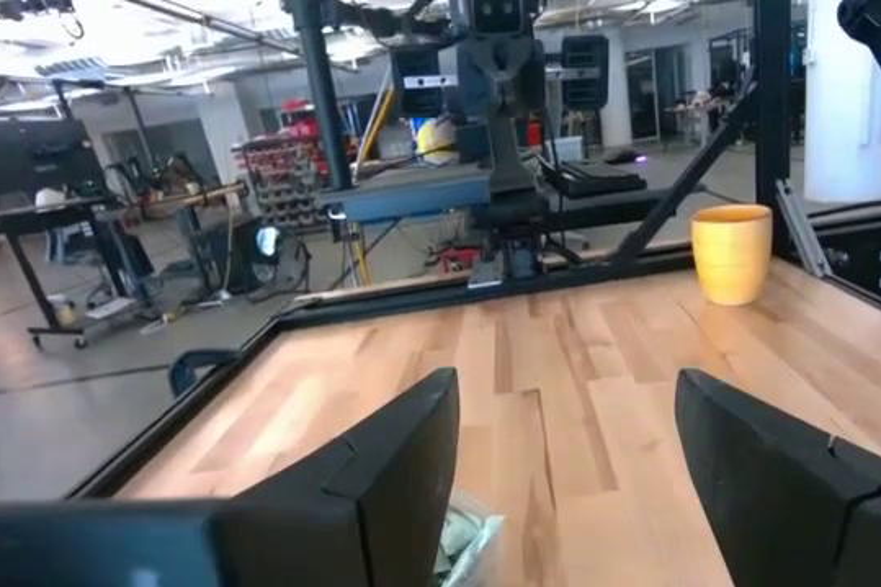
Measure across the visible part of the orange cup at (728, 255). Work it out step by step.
Physical size ≈ 8.5 cm
Edges: (693, 255), (770, 255)
Size in pixels = 770 - 693 = 77 px
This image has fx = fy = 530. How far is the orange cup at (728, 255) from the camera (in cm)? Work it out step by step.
Distance from the camera = focal length · physical size / size in pixels = 530 · 8.5 / 77 = 58.5 cm
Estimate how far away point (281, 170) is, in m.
3.549
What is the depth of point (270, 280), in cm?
334.7
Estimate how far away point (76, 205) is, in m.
3.118
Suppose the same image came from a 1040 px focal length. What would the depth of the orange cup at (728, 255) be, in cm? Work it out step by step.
Distance from the camera = focal length · physical size / size in pixels = 1040 · 8.5 / 77 = 114.8 cm
